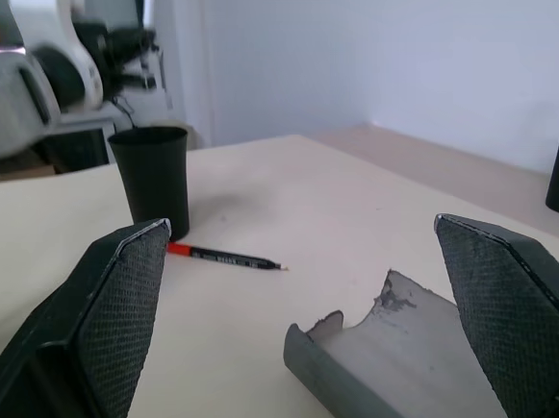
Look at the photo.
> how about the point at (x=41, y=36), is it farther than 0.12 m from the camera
yes
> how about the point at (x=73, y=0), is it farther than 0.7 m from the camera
no
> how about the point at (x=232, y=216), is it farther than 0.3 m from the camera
yes
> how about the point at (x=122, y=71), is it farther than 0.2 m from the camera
yes
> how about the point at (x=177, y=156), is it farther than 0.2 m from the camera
yes
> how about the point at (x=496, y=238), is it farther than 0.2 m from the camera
no
